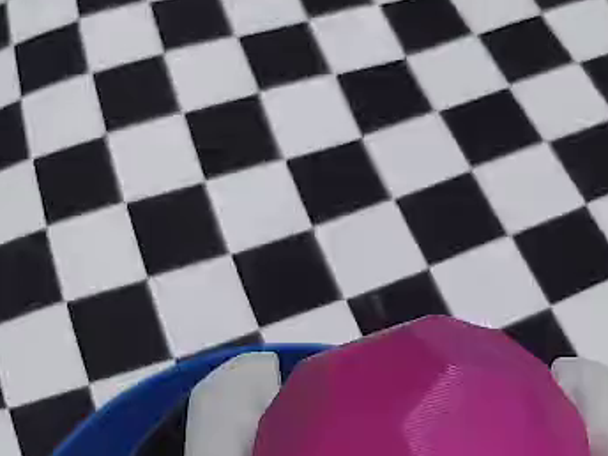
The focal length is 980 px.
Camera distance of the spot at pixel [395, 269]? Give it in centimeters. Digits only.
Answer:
21.5
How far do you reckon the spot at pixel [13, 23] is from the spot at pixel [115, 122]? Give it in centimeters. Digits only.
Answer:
5.3
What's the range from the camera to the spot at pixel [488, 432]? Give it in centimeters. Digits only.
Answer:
8.0
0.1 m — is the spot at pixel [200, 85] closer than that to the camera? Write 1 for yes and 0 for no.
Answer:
0
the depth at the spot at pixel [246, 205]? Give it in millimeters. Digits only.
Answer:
225
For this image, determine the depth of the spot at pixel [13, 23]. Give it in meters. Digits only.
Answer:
0.258
